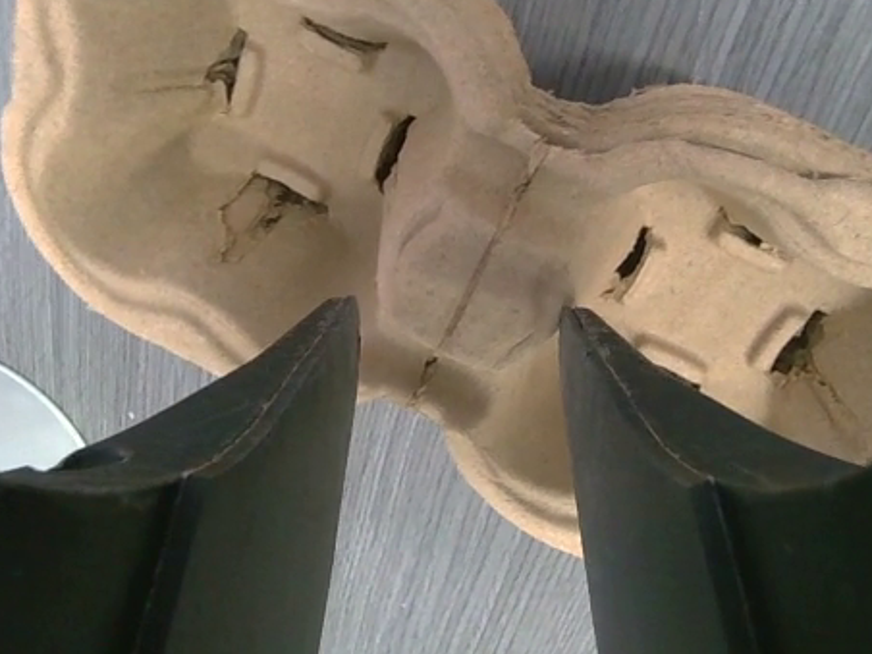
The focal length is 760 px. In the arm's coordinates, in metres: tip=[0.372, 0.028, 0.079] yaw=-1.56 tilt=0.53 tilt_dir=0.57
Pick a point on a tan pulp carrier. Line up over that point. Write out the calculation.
Tan pulp carrier: pixel (485, 203)
Spot straight below the gripper: (458, 326)
Gap right in the picture ≈ 0.004 m
Gap up in the picture ≈ 0.026 m
Picture right, in the arm's axes = (cos(yaw), sin(yaw)) = (cos(-1.56), sin(-1.56)) = (0.011, -1.000)
Picture up, in the arm's axes = (-sin(yaw), cos(yaw)) = (1.000, 0.011)
Move = gap right × picture right + gap up × picture up = 0.004 × (0.011, -1.000) + 0.026 × (1.000, 0.011) = (0.026, -0.004) m
Target = tip + move = (0.372, 0.028) + (0.026, -0.004) = (0.398, 0.024) m
Length of the move = √(0.026² + (-0.004)²) = 0.026 m
Lined up before moving (within 0.02 m)? 0.026 ≥ 0.02, so no
